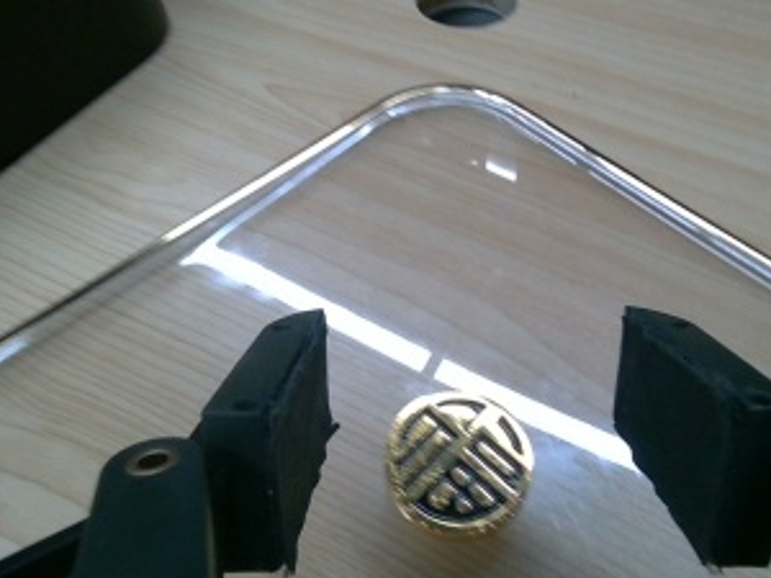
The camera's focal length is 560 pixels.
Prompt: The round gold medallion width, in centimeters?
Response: 3.4

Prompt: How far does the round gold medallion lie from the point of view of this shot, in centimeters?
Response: 12.9

